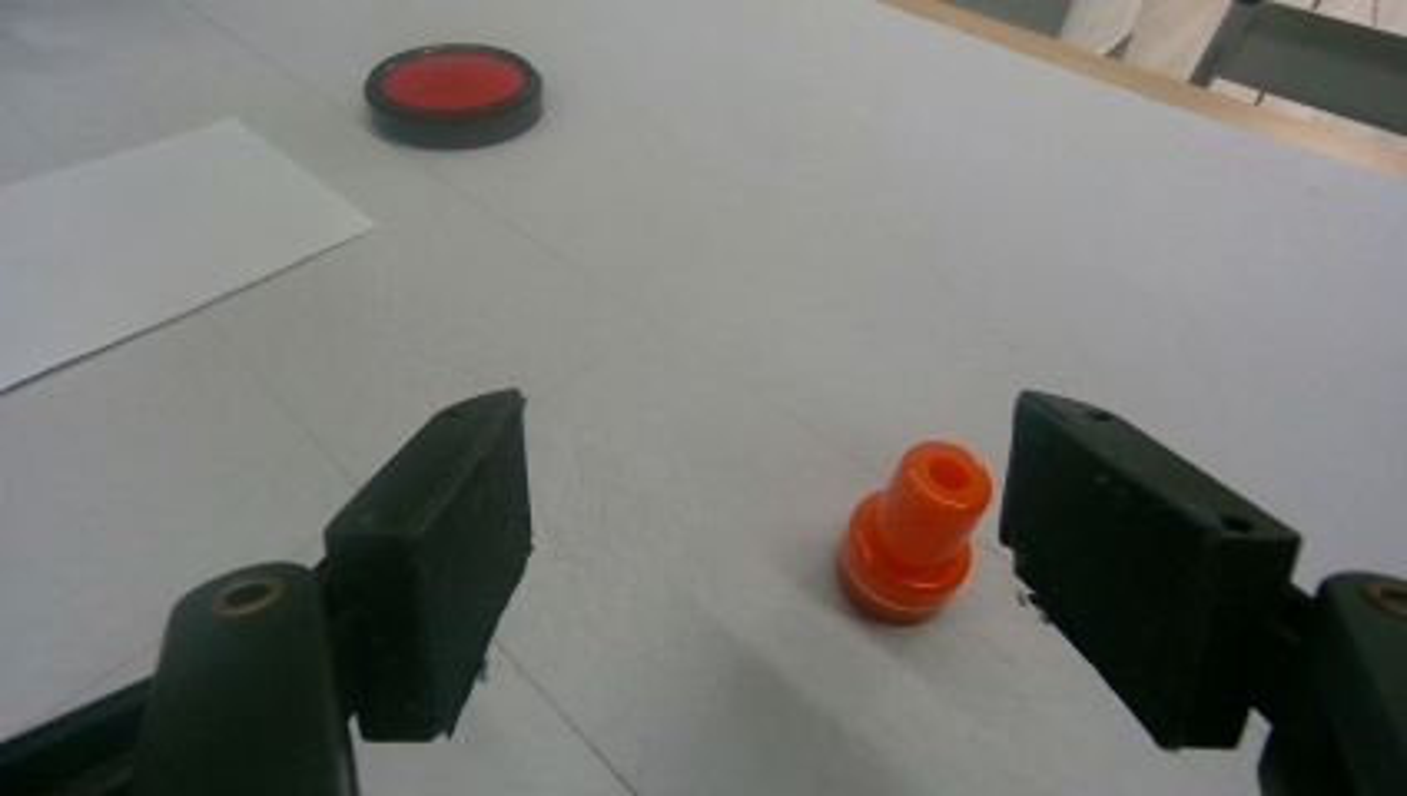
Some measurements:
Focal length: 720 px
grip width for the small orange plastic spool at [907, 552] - 25 millimeters.
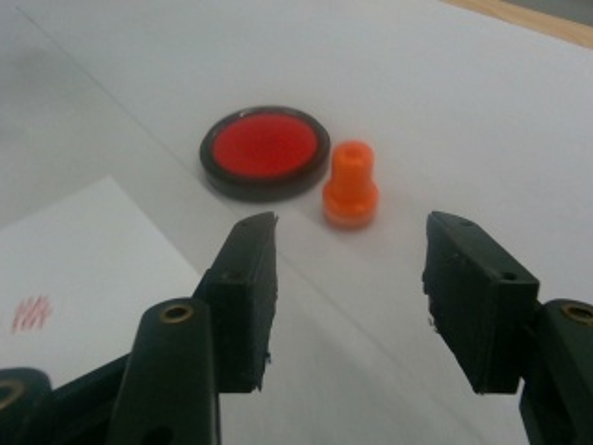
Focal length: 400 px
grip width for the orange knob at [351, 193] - 21 millimeters.
